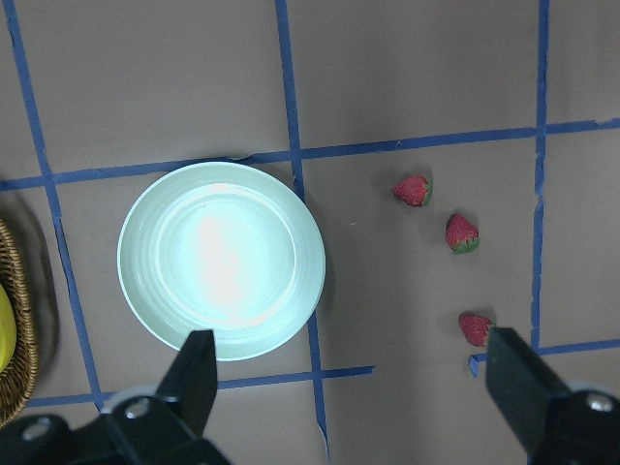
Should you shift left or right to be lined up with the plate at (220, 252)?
left
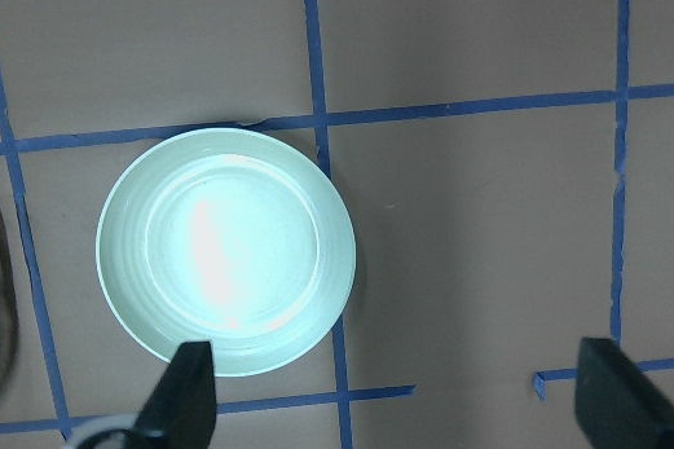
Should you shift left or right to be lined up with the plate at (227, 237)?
left
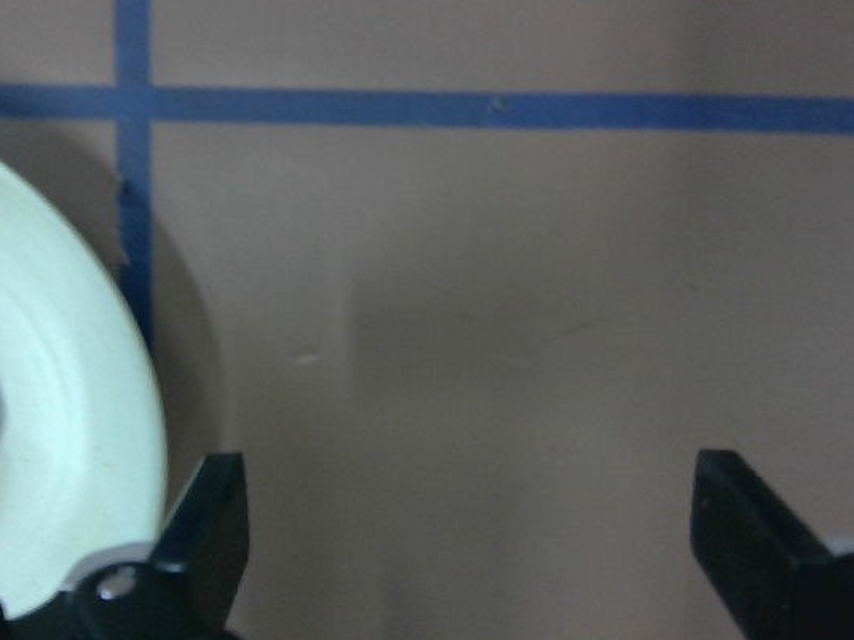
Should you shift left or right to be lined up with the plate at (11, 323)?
left
